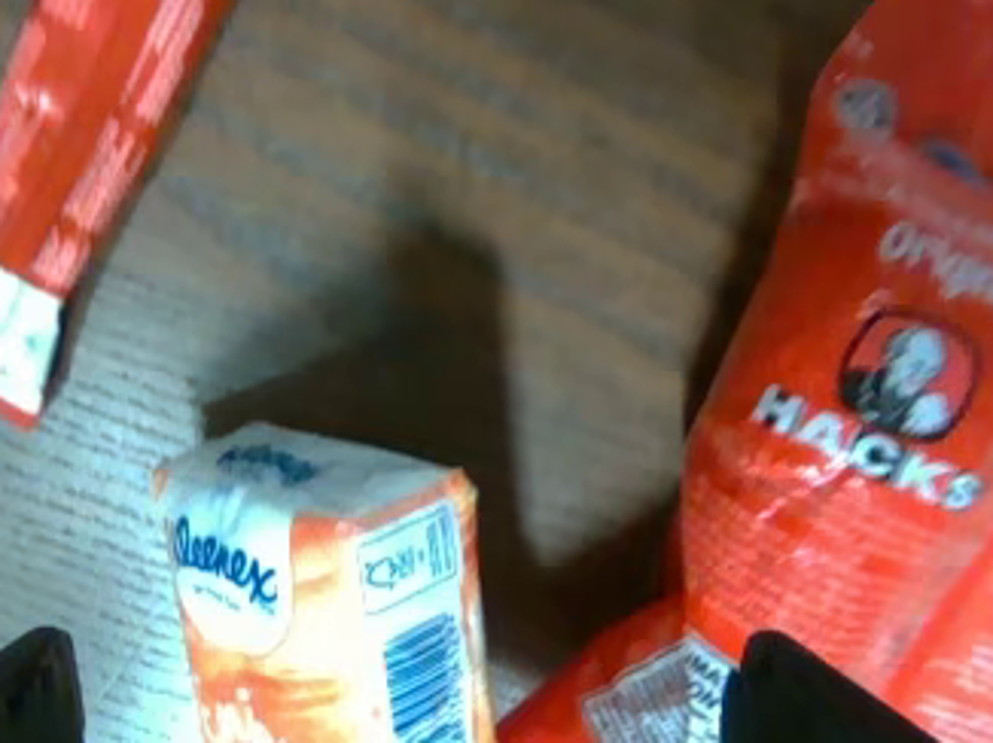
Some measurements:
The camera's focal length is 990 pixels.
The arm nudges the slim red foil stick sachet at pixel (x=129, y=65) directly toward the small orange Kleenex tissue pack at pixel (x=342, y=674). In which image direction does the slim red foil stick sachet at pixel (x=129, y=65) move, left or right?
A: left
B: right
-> B
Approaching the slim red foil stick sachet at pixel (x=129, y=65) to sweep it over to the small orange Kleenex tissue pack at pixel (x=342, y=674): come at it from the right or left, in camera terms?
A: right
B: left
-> B
